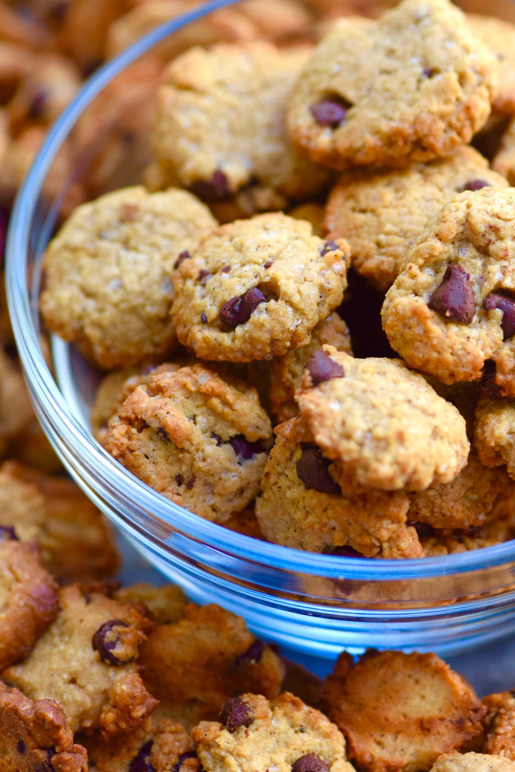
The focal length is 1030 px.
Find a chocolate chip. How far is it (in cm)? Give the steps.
Pixel: (454, 296)
Edges: (452, 265), (456, 321)
Size in pixels = √((456 - 452)² + (321 - 265)²) = 56 px
Physical size ≈ 1.0 cm
Distance from the camera = focal length × physical size / size in pixels = 1030 × 1.0 / 56 = 18.4 cm
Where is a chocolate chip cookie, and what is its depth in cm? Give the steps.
Pixel: (256, 289)
Edges: (174, 326), (347, 247)
Size in pixels = √((347 - 174)² + (326 - 247)²) = 190 px
Physical size ≈ 3.6 cm
Distance from the camera = focal length × physical size / size in pixels = 1030 × 3.6 / 190 = 19.5 cm
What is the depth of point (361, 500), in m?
0.186
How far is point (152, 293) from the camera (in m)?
0.218
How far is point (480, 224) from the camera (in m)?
0.189
